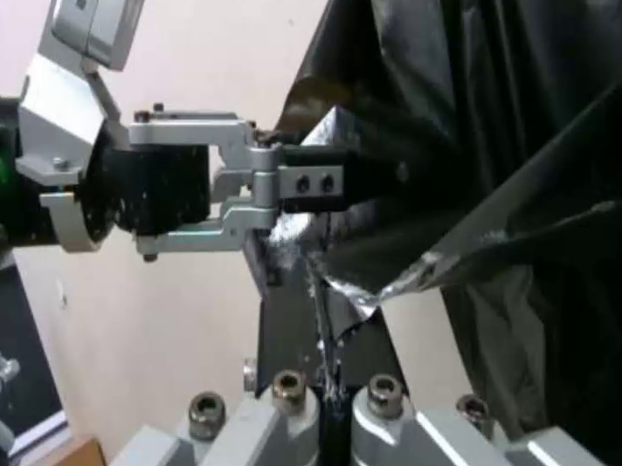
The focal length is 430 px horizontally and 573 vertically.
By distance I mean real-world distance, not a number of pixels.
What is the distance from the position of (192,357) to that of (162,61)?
1.284ft

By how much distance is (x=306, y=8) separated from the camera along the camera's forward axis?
0.413 meters

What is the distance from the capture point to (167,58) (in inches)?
23.00

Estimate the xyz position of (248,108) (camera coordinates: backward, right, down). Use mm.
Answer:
(-499, -73, -108)

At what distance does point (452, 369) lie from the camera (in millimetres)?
411

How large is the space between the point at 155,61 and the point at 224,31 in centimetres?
16.5

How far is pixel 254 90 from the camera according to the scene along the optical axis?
0.486 meters

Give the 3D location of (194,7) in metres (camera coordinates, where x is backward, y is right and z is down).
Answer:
(-0.522, -0.142, -0.206)

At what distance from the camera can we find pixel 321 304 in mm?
124

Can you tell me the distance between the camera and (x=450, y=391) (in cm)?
41.6

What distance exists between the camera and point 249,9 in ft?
1.507

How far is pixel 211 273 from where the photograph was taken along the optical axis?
0.650 metres

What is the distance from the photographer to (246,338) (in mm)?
630

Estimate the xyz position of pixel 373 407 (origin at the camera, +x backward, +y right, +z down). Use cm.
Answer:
(-9.3, 1.4, 2.9)
